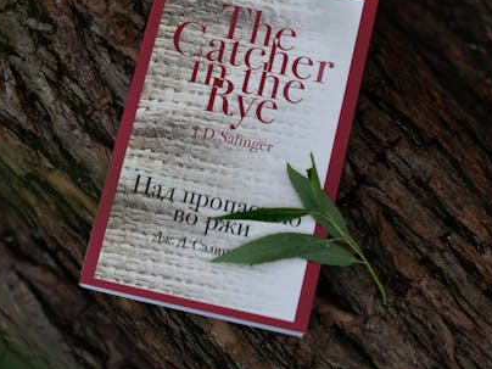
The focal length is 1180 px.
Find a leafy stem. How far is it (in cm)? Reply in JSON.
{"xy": [302, 241], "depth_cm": 59.6}
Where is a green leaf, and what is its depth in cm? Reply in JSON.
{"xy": [289, 250], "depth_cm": 59.5}
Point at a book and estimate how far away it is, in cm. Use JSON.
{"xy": [227, 137], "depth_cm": 61.9}
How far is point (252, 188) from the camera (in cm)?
61.3
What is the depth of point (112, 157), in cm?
62.2
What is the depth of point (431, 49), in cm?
73.5
